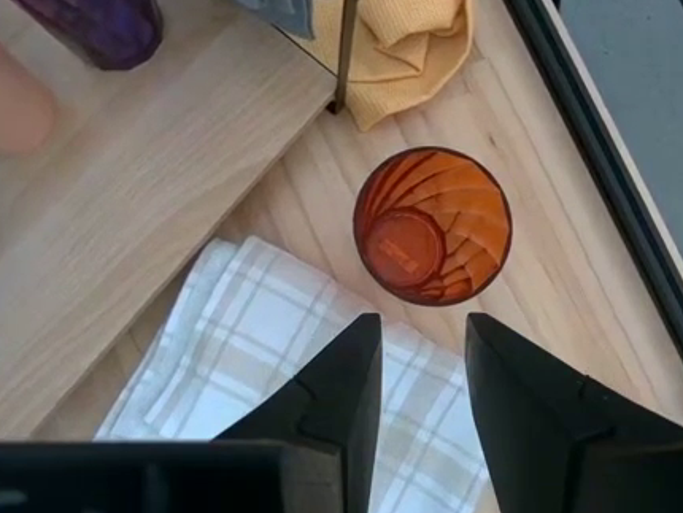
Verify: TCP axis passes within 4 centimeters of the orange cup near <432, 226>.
No.
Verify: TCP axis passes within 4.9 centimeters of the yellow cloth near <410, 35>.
No.
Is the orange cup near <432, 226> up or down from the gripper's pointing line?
It's down in the gripper's frame.
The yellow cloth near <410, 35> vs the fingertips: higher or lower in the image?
The yellow cloth near <410, 35> is higher in the image.
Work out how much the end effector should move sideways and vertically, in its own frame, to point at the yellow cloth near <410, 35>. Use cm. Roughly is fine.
1 centimeter right; 7 centimeters up.
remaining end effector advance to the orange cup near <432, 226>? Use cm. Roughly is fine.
About 28 centimeters.
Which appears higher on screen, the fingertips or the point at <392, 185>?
The point at <392, 185> is higher in the image.
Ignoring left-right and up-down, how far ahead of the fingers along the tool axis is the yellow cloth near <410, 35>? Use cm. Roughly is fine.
About 33 centimeters.
